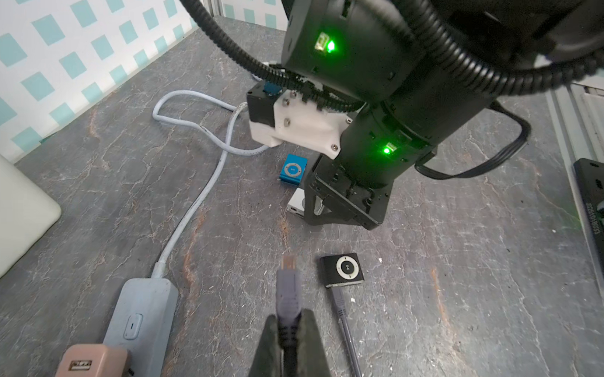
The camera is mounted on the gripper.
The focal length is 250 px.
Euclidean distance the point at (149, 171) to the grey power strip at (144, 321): 0.188m
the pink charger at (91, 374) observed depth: 0.147m
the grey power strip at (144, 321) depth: 0.202m
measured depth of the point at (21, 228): 0.233m
